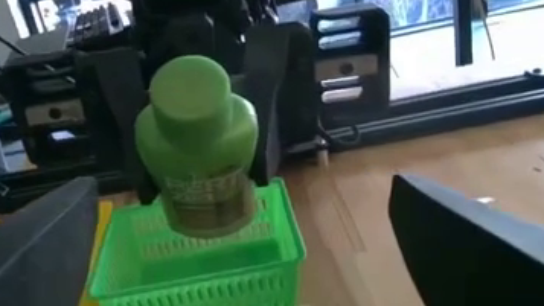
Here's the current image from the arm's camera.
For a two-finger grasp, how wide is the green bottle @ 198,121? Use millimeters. approximately 36 mm
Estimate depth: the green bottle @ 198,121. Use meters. approximately 0.133 m
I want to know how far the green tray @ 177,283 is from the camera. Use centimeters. approximately 32.7 cm
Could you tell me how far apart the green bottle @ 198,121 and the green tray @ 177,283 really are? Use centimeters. approximately 22.5 cm
